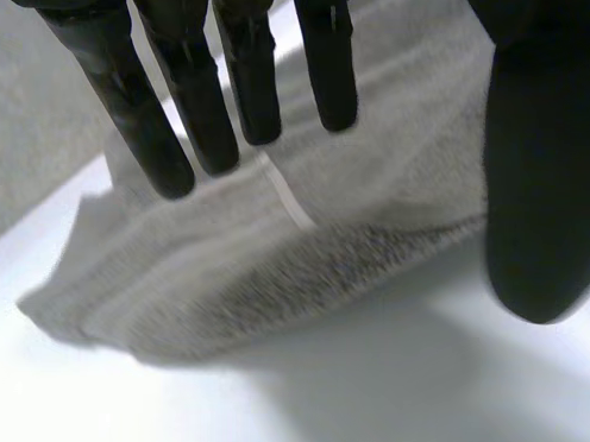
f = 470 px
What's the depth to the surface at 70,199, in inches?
Estimated at 24.3 inches.
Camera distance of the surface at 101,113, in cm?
It's about 69.6 centimetres away.
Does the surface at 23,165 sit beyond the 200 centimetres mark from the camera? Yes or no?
no
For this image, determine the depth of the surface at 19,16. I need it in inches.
Around 24.6 inches.
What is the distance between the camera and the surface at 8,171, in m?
About 0.652 metres.
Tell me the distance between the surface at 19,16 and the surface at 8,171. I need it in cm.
About 19.8 centimetres, straight-line.
